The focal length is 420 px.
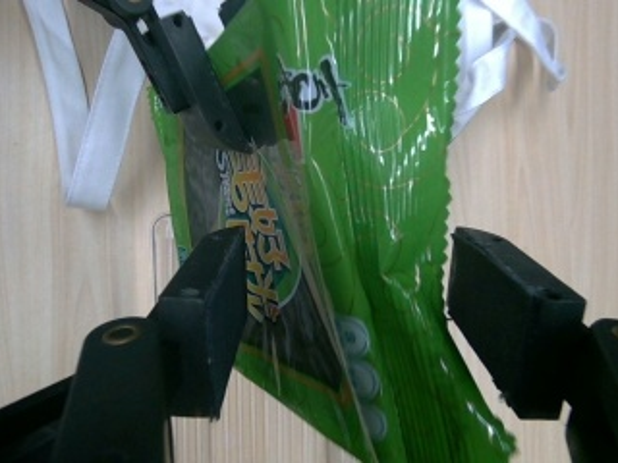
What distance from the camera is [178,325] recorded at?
7.1cm

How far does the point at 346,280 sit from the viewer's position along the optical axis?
0.318 ft

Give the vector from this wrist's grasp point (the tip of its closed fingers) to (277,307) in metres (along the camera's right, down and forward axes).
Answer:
(-0.019, 0.016, 0.012)

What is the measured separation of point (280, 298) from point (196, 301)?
0.054 meters

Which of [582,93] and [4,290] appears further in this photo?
[582,93]

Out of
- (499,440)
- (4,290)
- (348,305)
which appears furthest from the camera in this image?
(4,290)

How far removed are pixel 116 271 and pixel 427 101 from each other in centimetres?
27.4

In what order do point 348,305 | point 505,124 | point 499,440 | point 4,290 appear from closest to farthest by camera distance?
1. point 499,440
2. point 348,305
3. point 4,290
4. point 505,124

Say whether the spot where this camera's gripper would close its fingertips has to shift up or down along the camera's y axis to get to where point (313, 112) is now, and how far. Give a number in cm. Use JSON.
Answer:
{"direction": "up", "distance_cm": 3.1}

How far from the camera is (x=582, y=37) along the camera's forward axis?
15.51 inches

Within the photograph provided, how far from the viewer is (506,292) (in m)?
0.077

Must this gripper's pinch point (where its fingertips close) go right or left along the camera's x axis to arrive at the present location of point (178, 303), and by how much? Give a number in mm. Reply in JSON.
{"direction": "left", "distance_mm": 31}

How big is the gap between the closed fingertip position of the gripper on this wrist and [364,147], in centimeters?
3.3

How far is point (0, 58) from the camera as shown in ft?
0.951

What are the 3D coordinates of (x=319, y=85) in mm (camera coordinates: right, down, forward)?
(2, -31, 88)

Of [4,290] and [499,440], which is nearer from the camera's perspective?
[499,440]

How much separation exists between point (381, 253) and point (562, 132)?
0.379 metres

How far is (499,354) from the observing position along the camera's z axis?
80 millimetres

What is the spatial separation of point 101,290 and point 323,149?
0.883 feet

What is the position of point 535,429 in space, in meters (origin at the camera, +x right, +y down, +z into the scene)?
(0.207, 0.181, 0.379)

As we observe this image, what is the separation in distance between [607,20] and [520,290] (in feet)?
1.529

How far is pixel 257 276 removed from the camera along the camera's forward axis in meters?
0.129

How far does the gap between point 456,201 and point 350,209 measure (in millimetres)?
295

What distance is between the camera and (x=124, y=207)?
1.004ft

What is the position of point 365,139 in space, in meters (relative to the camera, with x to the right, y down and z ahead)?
(0.012, -0.020, 0.091)

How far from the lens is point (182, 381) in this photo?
0.073 metres

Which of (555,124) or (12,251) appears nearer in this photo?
(12,251)
